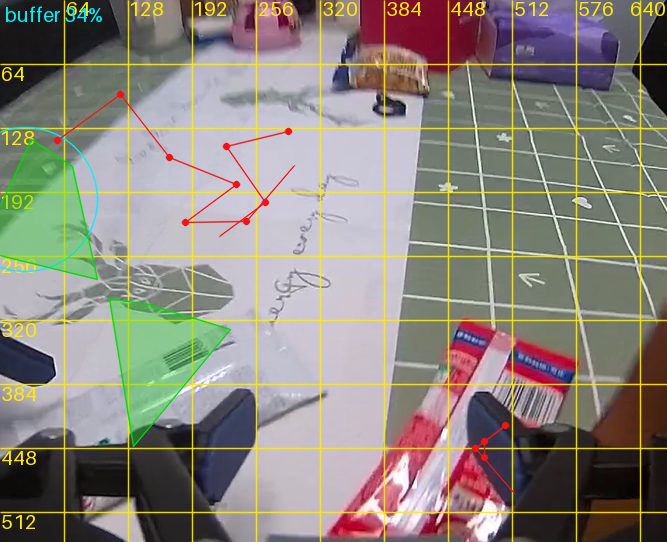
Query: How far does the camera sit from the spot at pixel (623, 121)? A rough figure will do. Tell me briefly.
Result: Depth: 47 cm.
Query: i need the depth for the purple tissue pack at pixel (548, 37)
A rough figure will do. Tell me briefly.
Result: Depth: 50 cm.
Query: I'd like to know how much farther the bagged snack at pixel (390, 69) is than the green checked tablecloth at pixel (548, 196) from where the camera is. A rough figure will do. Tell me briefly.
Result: By about 14 cm.
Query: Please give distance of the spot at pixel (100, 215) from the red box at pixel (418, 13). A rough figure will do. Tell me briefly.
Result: That's roughly 40 cm.
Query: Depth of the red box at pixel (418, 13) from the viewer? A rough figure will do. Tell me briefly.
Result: It's about 53 cm away.
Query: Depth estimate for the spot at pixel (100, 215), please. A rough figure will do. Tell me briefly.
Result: That's 35 cm.
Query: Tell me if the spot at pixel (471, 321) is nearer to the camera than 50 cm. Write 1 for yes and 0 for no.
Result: 1
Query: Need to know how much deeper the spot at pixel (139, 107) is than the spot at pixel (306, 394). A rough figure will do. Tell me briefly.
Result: 28 cm more distance.
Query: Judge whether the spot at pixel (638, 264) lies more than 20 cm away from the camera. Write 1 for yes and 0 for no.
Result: 1
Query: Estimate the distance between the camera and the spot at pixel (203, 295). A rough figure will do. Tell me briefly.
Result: Looks like 29 cm.
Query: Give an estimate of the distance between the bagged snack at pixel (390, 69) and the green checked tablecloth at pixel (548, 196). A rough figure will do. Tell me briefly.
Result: I'd say 22 cm.
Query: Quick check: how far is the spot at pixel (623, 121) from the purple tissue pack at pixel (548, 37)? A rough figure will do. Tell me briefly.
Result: Around 13 cm, point to point.
